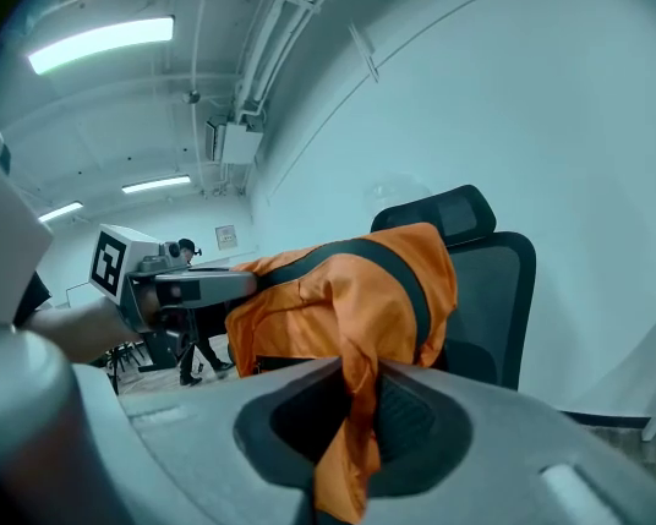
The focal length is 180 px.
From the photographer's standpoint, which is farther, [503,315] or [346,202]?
[346,202]

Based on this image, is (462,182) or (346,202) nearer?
(462,182)

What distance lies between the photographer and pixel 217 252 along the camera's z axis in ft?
14.269

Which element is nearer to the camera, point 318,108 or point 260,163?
point 318,108

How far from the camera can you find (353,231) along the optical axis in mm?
1453

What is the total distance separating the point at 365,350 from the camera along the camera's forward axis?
9.2 centimetres

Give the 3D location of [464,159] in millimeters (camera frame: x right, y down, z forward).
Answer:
(614, -485, 649)

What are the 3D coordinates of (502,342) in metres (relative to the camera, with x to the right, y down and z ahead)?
(0.443, 0.209, 0.328)

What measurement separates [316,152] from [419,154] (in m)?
1.129

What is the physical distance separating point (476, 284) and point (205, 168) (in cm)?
462.8

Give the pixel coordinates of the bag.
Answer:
[353,288]

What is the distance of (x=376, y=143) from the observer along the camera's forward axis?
106.0 centimetres

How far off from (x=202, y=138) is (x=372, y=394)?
3.864 m

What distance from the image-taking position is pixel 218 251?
14.317ft

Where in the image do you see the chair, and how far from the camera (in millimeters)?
[498,301], 355 millimeters

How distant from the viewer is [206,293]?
16.0cm

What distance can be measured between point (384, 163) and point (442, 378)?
1230mm

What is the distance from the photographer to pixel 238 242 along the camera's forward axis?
15.178 ft

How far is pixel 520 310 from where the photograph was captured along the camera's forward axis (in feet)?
1.007
